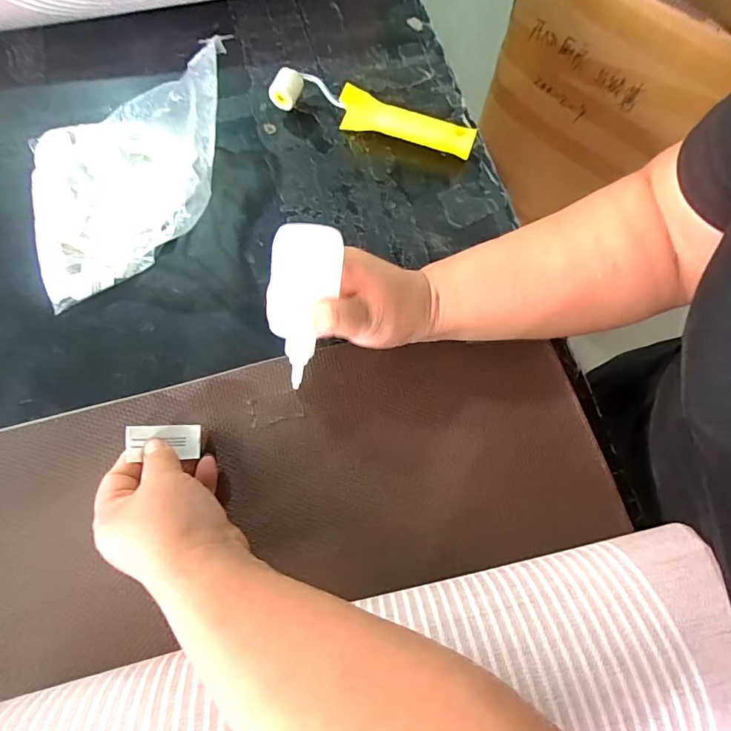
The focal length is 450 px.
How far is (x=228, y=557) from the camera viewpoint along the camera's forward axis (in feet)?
0.82

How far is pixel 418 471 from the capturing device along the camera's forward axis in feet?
1.13

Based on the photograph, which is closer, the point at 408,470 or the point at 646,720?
the point at 646,720

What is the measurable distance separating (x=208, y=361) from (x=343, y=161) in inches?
9.27

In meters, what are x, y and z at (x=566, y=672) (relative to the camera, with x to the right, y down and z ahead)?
(0.105, 0.161, 0.237)

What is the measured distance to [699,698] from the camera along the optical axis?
0.23m

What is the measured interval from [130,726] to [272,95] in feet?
1.64

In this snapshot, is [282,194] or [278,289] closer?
[278,289]

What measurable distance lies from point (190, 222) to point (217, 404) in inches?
5.96

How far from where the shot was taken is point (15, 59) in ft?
1.59

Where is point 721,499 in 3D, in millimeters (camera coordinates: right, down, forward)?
(162, 61, 205)

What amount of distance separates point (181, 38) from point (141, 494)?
19.49 inches

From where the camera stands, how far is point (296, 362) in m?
0.33

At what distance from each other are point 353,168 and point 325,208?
0.177 feet

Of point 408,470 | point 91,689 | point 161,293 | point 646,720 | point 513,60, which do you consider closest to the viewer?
point 646,720

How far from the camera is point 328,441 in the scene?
350mm

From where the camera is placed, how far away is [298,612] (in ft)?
0.71

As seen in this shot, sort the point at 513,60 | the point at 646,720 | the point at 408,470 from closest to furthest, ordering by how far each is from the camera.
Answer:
the point at 646,720
the point at 408,470
the point at 513,60

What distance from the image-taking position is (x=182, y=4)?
0.50 m

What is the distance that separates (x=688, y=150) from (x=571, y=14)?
640 millimetres

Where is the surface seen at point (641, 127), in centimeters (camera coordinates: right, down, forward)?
(46.4, -39.9, 75.8)

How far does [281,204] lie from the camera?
42.9 centimetres

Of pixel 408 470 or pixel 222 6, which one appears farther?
pixel 222 6
